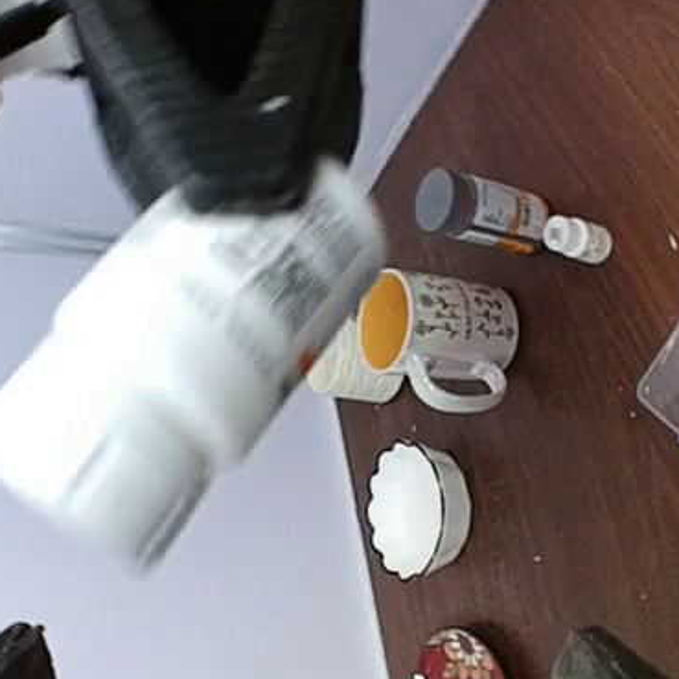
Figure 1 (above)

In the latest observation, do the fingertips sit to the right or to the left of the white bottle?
Right
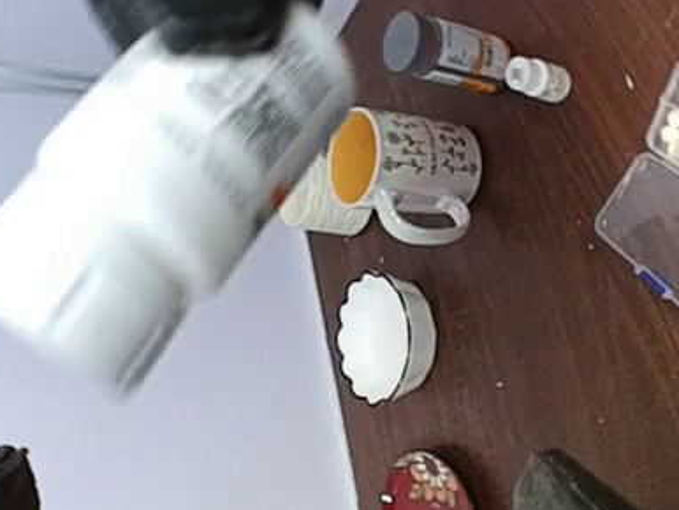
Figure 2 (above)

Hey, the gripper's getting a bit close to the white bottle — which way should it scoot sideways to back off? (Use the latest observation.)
Right
